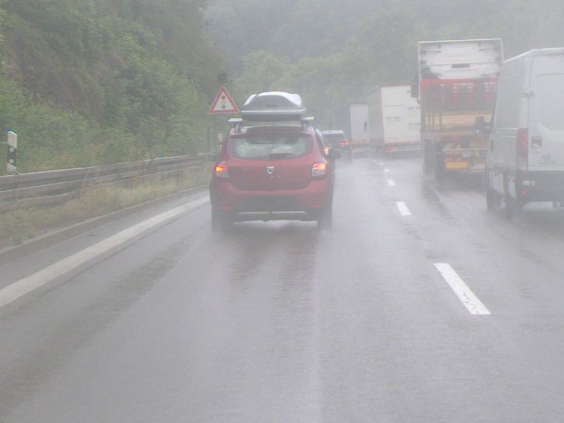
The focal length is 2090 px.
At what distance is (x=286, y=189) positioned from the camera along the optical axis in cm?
2816

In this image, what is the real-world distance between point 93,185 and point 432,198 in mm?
14595

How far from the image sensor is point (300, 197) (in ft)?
92.3

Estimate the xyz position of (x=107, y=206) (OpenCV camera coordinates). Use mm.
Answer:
(-2855, -83, 34298)

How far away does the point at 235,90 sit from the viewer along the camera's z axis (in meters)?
79.4

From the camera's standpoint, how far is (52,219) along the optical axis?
2952cm

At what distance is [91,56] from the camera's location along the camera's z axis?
75.5 m

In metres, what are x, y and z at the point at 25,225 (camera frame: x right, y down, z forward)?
(-3.32, 0.18, 27.14)

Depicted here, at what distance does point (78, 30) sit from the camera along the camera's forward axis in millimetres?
74893

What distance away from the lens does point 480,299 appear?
1777 centimetres

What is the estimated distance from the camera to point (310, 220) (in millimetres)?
28497

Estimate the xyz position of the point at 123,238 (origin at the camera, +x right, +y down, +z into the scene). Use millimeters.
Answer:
(-2125, 358, 28047)

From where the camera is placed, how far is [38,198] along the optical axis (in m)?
28.9

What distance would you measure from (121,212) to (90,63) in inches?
1679
